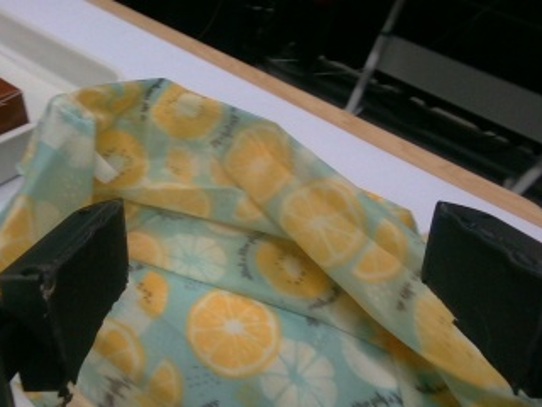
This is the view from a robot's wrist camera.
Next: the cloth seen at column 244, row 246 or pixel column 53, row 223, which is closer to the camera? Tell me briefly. Pixel column 53, row 223, by the look of it.
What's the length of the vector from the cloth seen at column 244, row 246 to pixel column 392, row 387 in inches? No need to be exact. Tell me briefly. Roughly 5 in.
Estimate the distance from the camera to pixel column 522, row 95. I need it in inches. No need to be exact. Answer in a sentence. The depth is 60 in.
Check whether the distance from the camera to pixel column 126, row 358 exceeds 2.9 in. Yep
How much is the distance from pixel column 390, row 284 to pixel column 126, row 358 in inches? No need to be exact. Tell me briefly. ~5 in
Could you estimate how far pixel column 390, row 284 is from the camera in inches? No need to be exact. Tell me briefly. Roughly 7 in from the viewpoint.
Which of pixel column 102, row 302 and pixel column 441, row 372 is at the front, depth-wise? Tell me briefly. Pixel column 102, row 302.
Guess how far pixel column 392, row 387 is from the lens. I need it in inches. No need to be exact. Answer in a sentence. The depth is 8 in.
